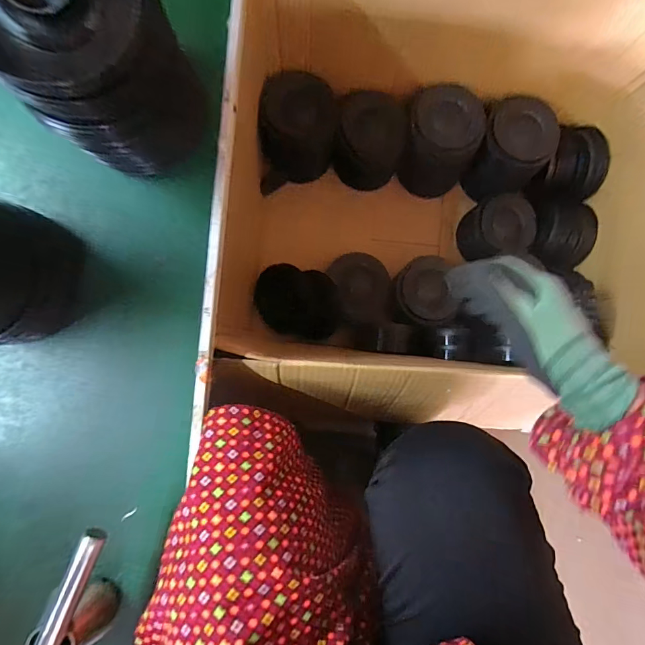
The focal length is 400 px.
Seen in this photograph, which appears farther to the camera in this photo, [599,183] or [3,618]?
[599,183]

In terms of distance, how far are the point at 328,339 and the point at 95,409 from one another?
41.6 centimetres

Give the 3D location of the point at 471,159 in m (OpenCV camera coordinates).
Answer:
(0.266, -0.288, 0.717)

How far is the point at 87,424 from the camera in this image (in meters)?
0.400

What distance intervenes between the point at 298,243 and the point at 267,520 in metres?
0.583

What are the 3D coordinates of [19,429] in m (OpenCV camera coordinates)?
(-0.283, 0.101, 0.394)

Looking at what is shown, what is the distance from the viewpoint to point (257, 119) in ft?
2.257

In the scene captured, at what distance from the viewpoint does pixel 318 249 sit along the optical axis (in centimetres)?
83.2

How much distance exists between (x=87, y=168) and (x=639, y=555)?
59.6 cm

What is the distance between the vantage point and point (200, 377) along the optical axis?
1.311 feet

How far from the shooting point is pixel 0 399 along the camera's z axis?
1.286ft

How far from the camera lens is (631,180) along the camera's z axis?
0.633 m

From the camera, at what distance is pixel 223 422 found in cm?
38.4

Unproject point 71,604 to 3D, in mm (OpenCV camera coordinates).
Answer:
(-202, 229, 330)

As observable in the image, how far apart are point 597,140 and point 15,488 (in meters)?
0.933

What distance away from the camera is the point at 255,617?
301 millimetres

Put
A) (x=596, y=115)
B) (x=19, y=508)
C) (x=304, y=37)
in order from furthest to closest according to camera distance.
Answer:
(x=596, y=115) → (x=304, y=37) → (x=19, y=508)

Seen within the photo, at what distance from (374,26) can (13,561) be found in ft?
2.548

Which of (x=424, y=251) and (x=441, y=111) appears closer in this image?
(x=441, y=111)

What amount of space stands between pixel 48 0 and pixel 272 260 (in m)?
0.546

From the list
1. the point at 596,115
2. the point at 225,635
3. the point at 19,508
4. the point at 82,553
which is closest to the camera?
the point at 225,635

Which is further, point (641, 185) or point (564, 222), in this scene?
point (564, 222)

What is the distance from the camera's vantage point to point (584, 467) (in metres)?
0.273
